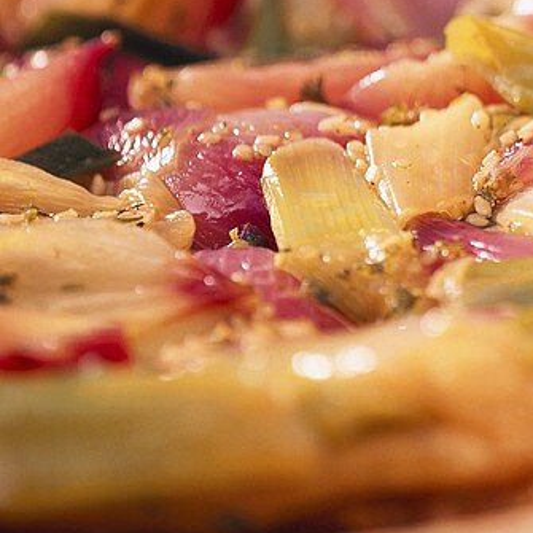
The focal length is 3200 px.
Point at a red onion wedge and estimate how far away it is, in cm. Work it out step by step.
Pixel: (215, 161)
Edge pixels: (115, 169), (360, 134)
Size in pixels = √((360 - 115)² + (169 - 134)²) = 247 px
Actual size ≈ 4.1 cm
Depth = focal length × actual size / size in pixels = 3200 × 4.1 / 247 = 53.1 cm
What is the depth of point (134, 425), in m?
0.416
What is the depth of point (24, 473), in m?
0.415
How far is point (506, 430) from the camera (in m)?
0.419
